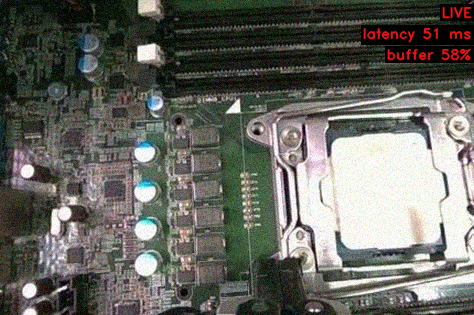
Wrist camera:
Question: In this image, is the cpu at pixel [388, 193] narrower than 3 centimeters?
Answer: Nope.

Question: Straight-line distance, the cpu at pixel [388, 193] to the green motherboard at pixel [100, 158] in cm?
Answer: Close to 11.5 centimeters.

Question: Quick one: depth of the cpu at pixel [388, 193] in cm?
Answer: About 16.9 centimeters.

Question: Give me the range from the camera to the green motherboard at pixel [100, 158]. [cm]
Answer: It's roughly 17.7 centimeters from the lens.

